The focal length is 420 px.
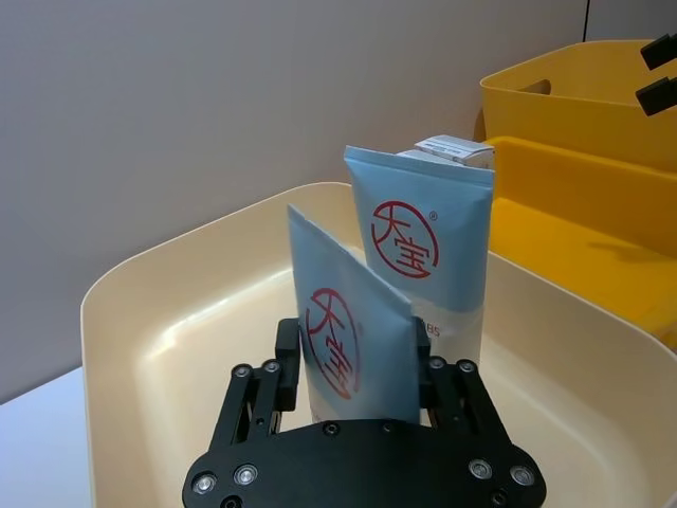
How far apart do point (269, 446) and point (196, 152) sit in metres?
0.282

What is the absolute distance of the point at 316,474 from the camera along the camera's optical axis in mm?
117

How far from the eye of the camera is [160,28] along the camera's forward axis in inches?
11.80

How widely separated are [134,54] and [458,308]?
11.26 inches

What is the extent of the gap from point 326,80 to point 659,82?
251mm

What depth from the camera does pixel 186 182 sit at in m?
0.354

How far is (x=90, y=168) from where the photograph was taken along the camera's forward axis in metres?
0.314

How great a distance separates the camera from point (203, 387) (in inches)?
12.59

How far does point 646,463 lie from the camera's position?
0.656 feet

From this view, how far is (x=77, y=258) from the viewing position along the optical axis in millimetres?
335

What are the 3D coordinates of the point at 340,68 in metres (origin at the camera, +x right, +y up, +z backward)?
(0.003, 0.173, -0.382)

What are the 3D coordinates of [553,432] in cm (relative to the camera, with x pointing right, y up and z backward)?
(12.7, -10.3, -24.1)

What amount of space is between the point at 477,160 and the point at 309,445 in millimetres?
277

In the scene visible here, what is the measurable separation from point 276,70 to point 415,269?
0.248m

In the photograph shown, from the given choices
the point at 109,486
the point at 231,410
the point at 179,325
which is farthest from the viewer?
the point at 179,325

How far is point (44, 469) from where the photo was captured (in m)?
0.291

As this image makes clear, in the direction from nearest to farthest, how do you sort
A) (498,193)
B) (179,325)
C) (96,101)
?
(96,101), (179,325), (498,193)

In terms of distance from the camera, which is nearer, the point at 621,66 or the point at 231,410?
the point at 231,410

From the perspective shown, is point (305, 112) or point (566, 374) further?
point (305, 112)

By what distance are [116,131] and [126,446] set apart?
8.72 inches

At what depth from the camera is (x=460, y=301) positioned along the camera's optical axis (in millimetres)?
180

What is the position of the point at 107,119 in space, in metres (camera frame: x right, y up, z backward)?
(-0.171, 0.102, -0.306)

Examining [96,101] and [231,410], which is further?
[96,101]
